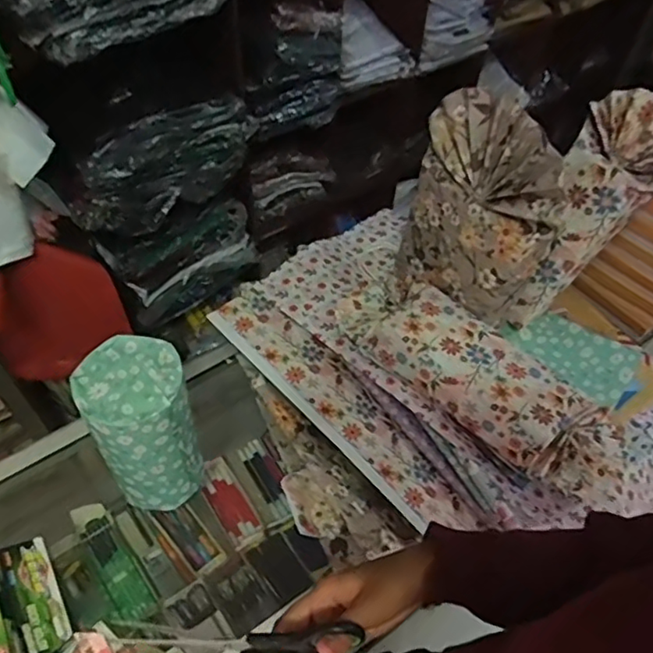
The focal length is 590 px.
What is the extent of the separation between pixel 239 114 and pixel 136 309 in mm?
510

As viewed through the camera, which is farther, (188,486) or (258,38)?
(258,38)

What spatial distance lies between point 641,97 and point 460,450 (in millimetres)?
461

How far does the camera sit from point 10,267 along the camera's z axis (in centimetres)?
116.4

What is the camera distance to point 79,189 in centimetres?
117.3

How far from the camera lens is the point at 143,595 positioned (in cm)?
81.7

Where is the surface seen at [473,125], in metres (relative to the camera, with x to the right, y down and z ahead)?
(0.165, -0.223, 0.694)

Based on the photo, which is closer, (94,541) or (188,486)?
(188,486)

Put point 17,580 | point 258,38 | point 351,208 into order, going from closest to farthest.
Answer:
point 17,580 → point 258,38 → point 351,208

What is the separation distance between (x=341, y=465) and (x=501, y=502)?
0.634ft

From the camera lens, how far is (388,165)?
180.0cm

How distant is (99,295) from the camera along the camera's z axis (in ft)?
4.217

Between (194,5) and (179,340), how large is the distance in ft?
3.062

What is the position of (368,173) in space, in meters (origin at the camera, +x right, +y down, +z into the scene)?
(0.124, -0.446, 1.812)

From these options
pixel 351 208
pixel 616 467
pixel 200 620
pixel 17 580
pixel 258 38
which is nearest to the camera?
pixel 17 580

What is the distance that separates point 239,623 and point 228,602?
1.30 inches

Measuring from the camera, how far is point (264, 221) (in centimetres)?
162.6

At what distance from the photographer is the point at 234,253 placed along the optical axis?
1.566 m

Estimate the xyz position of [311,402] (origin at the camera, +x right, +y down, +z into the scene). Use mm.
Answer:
(-19, 98, 745)

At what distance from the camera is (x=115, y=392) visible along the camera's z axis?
1.854 feet

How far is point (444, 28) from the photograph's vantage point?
151.9cm

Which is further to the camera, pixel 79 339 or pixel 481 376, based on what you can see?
pixel 79 339

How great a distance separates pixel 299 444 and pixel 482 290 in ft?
0.992
